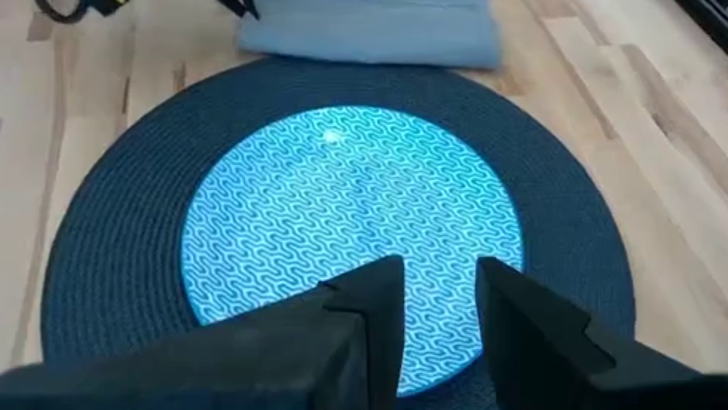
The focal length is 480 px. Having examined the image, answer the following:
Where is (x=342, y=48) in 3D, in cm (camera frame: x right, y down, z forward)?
(-1.9, -14.2, 43.7)

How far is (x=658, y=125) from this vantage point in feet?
1.352

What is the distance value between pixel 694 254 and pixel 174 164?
15.16 inches

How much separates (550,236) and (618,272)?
0.051m

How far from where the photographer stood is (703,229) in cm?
35.0

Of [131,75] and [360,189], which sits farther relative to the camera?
[131,75]

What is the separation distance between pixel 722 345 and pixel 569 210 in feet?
0.427

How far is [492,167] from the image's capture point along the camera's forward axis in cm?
36.8

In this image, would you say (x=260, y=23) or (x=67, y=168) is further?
(x=260, y=23)

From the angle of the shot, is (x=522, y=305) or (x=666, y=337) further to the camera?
(x=666, y=337)

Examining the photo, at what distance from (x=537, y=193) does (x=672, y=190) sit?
0.119m

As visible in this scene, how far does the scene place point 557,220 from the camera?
343 millimetres

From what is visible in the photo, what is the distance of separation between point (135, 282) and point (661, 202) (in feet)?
1.250

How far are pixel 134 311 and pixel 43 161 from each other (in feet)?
0.492

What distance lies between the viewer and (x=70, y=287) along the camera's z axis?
30.1 centimetres

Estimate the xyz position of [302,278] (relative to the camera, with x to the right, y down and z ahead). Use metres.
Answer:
(-0.037, 0.044, 0.296)

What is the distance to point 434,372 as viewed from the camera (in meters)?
0.260

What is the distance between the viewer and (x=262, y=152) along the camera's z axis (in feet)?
1.136

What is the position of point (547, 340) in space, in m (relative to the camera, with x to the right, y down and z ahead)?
(0.026, 0.019, 0.066)

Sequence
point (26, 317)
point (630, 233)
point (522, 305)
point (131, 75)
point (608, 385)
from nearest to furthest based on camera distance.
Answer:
point (608, 385) < point (522, 305) < point (26, 317) < point (630, 233) < point (131, 75)

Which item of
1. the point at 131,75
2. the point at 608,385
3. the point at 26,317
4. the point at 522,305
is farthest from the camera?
the point at 131,75

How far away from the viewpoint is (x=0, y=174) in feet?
1.156

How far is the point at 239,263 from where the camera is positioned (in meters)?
0.298
